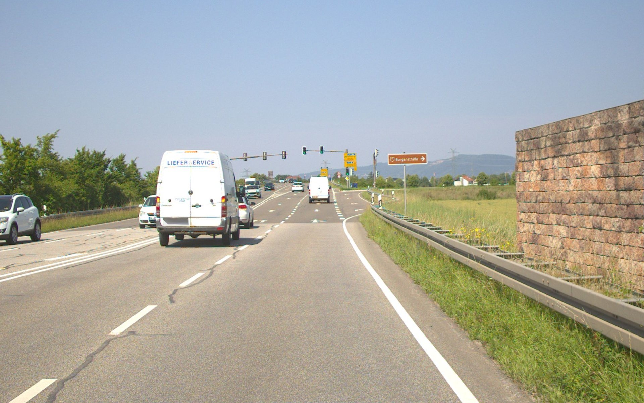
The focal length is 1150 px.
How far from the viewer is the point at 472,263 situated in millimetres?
15985

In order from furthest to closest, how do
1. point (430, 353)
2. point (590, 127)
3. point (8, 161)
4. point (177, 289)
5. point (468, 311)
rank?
point (8, 161)
point (177, 289)
point (590, 127)
point (468, 311)
point (430, 353)

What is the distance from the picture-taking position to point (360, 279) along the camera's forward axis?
1957 centimetres

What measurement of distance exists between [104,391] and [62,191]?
65890 millimetres

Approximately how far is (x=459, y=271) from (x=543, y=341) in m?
7.14

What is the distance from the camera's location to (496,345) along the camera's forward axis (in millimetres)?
11106

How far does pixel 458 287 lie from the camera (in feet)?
54.3

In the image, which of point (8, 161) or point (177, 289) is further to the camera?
point (8, 161)

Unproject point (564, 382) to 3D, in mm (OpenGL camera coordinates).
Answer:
(1763, -1324, -8287)

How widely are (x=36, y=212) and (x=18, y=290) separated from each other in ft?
73.8

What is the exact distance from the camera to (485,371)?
9.66m

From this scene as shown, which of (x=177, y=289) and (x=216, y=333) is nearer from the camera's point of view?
(x=216, y=333)

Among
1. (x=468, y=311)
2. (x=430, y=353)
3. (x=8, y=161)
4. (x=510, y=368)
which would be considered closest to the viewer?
(x=510, y=368)

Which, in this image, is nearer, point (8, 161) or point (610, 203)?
point (610, 203)

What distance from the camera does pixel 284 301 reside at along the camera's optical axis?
1583cm

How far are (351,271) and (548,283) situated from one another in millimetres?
10950

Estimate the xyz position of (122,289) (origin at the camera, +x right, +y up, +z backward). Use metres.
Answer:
(-3.05, -1.41, -17.76)

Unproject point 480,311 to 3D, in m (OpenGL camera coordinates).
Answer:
(1.92, -1.36, -13.78)

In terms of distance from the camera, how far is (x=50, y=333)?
1233 cm

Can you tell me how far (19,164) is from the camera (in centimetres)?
7058

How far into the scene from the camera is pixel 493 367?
979 cm

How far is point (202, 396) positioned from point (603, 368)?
9.54 ft

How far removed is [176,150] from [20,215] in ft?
33.5
